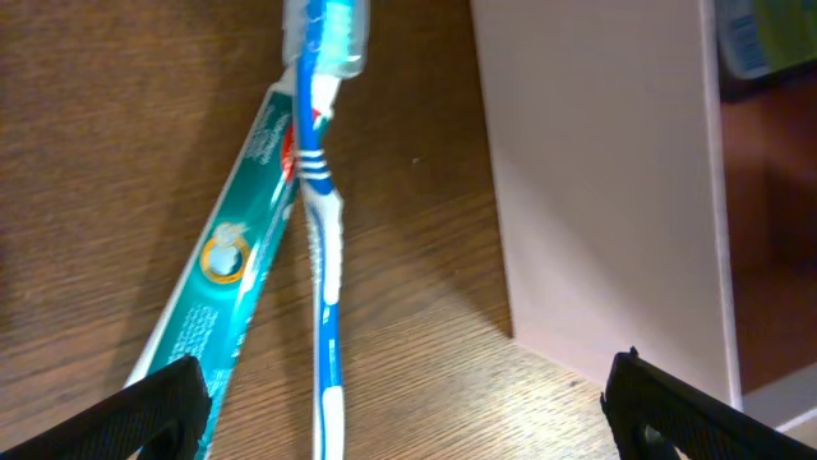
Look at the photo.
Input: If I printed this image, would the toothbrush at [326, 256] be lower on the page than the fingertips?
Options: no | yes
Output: no
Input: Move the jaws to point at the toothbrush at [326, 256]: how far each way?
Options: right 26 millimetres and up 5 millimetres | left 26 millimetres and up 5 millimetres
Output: left 26 millimetres and up 5 millimetres
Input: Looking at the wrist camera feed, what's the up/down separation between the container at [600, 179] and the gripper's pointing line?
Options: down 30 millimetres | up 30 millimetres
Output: up 30 millimetres
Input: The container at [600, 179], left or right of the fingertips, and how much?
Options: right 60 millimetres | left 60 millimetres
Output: right 60 millimetres
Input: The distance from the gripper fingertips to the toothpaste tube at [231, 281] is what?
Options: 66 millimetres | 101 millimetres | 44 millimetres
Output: 66 millimetres
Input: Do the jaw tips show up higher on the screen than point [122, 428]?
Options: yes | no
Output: yes
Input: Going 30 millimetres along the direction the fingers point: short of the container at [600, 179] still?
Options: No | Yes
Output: Yes
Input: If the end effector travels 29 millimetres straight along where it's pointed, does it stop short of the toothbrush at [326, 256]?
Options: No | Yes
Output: Yes
